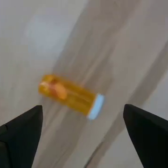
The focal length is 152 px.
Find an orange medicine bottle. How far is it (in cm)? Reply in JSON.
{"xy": [70, 95], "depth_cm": 15.4}
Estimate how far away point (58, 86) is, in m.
0.155
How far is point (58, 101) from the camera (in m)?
0.169
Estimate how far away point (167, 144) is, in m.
0.066
